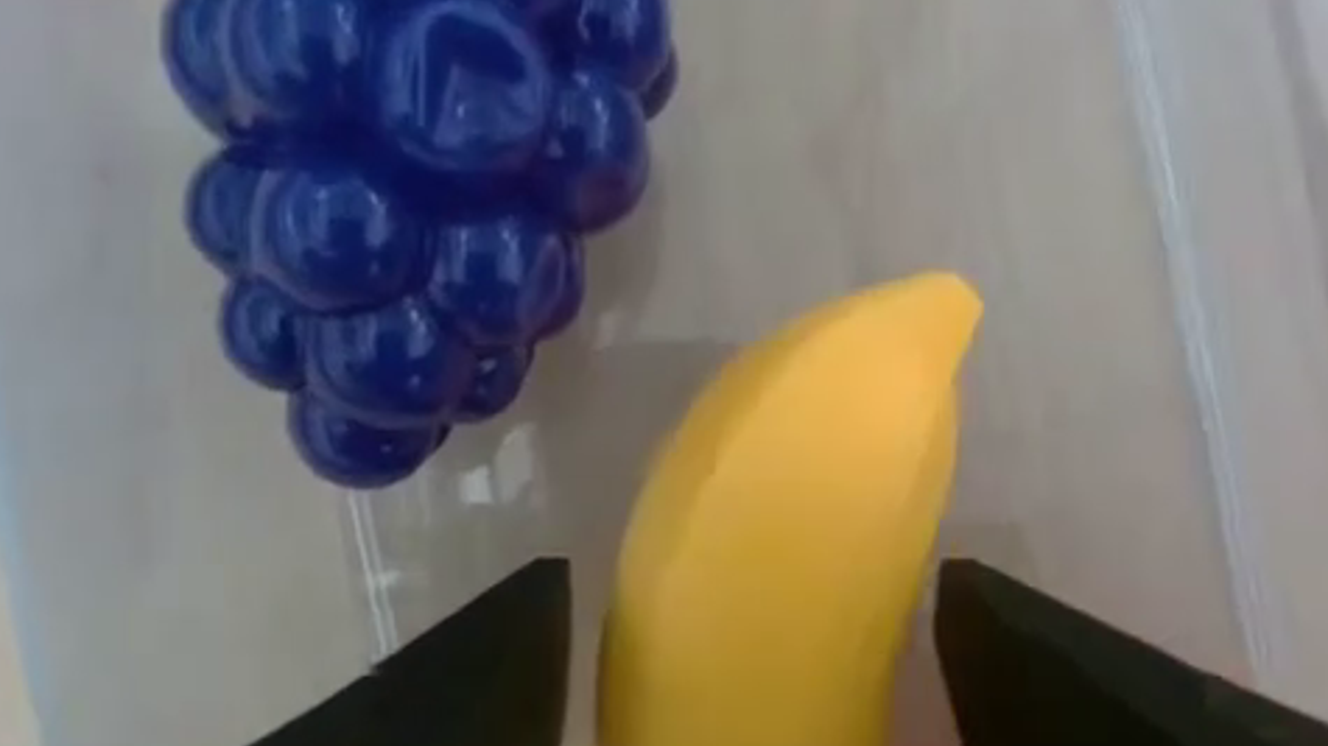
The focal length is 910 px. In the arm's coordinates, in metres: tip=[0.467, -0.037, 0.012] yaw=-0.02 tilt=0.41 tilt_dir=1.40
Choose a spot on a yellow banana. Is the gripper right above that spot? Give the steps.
Yellow banana: pixel (798, 484)
Spot straight below the gripper: (762, 607)
Error right in the image: about 0.001 m
Error up in the image: about 0.014 m
Image right, in the arm's axes = (cos(yaw), sin(yaw)) = (cos(-0.02), sin(-0.02)) = (1.000, -0.020)
Image up, in the arm's axes = (-sin(yaw), cos(yaw)) = (0.020, 1.000)
Move = error right * image right + error up * image up = 0.001 * (1.000, -0.020) + 0.014 * (0.020, 1.000) = (0.001, 0.014) m
Target = tip + move = (0.467, -0.037) + (0.001, 0.014) = (0.468, -0.023) m
Length of the move = sqrt(0.001^2 + 0.014^2) = 0.014 m
Lined up (within 0.02 m)? 0.014 < 0.02, so yes
